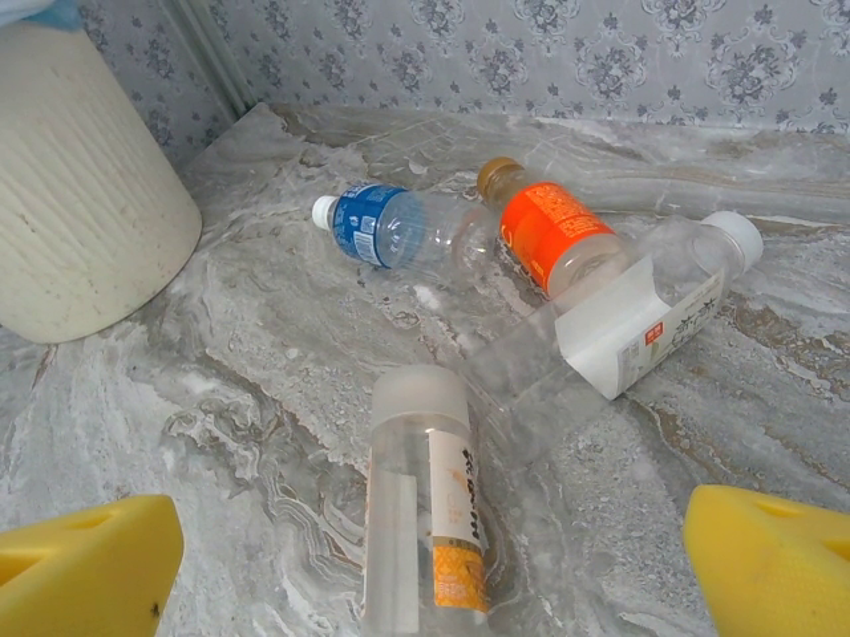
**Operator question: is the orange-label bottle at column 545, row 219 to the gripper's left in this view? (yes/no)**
No

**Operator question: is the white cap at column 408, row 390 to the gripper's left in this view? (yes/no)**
Yes

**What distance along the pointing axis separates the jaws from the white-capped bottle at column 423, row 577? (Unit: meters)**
About 0.085 meters

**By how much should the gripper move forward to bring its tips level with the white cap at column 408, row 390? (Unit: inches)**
About 6.8 inches

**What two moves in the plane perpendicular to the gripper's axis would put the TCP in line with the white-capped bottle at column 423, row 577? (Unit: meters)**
0.002 meters left and 0.125 meters down

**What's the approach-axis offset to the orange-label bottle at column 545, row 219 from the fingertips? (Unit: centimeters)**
About 26.7 centimeters

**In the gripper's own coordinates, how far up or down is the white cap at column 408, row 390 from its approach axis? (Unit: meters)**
0.087 meters down

